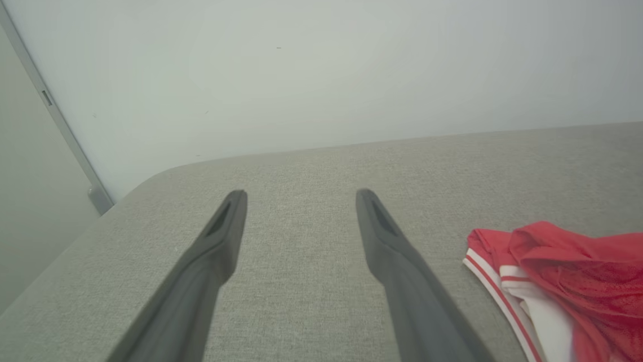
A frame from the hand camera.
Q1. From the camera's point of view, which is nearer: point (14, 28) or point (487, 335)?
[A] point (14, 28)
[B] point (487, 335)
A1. B

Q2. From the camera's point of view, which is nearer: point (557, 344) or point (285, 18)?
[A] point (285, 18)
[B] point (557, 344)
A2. B

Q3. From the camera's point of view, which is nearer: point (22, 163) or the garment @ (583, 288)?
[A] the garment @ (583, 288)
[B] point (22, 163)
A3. A

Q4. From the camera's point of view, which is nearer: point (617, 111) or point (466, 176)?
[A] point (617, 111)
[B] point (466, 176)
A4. B

